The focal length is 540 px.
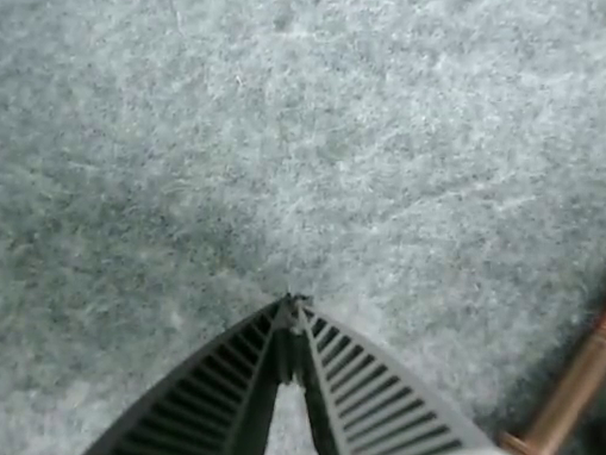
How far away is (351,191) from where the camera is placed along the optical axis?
0.543 ft

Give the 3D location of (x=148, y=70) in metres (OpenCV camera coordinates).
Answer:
(-0.049, -0.050, 0.173)

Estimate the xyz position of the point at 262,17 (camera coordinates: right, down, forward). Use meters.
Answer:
(-0.013, -0.068, 0.176)

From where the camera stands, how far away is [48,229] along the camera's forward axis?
165mm

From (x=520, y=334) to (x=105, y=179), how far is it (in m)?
0.134

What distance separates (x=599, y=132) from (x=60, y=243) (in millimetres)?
169

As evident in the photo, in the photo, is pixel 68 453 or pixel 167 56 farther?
pixel 167 56

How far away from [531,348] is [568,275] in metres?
0.024

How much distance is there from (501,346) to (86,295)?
12.4 cm

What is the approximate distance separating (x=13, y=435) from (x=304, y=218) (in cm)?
10.5

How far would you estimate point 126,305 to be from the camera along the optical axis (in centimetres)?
16.1

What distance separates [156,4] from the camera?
178 mm

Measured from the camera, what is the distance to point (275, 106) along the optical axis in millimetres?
170

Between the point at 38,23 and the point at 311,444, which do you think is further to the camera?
the point at 38,23

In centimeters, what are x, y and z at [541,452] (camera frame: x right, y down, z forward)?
(6.5, 6.1, 14.6)

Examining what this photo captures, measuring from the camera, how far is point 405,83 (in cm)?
17.1

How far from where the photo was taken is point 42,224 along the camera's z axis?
0.165 metres

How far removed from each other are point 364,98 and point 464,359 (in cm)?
8.5

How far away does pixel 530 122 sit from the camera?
0.168 meters

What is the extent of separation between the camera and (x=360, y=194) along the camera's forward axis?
16.5 cm
